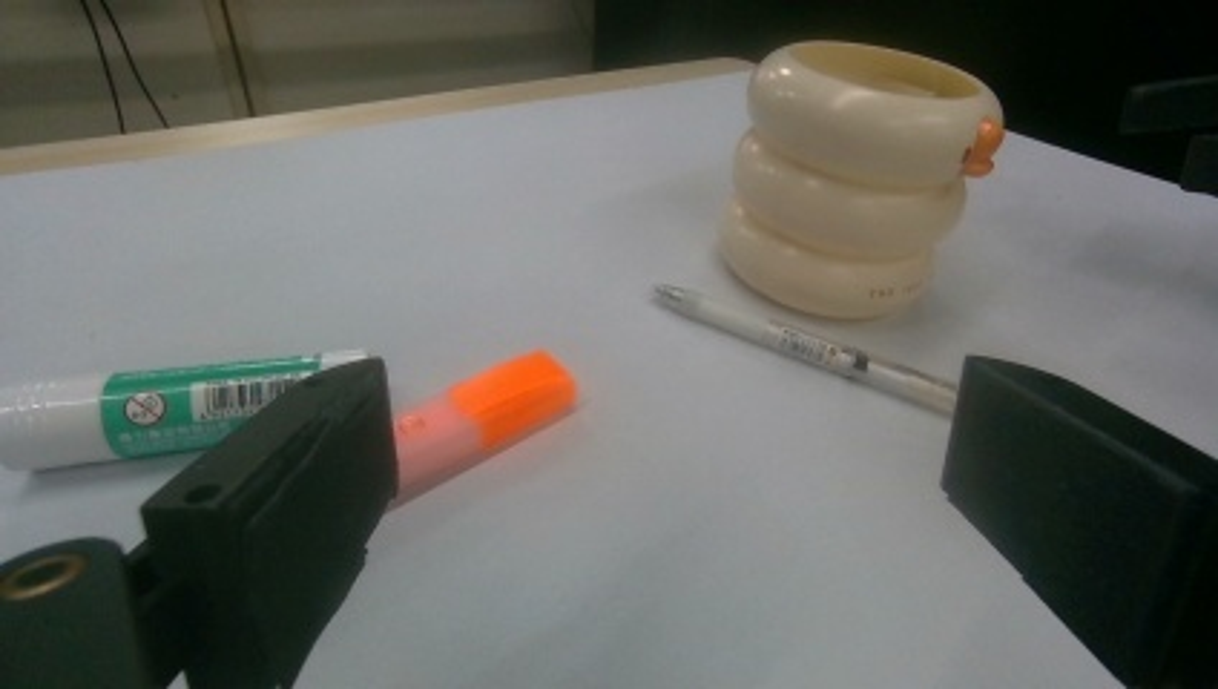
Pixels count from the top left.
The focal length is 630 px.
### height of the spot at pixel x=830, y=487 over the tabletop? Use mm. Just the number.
0

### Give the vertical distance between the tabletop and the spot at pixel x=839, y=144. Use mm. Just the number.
80

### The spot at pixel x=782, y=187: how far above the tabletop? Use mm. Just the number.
56

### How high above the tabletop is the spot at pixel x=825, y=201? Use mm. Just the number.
56

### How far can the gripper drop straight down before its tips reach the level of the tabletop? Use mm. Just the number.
85

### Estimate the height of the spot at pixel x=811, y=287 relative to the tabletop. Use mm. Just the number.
19

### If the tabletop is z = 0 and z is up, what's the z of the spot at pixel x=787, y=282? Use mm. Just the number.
17

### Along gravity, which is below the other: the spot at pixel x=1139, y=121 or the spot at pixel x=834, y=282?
spot at pixel x=834, y=282

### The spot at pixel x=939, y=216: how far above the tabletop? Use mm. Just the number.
56

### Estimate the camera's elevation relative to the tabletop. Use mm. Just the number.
161

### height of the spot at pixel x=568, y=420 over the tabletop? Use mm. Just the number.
0

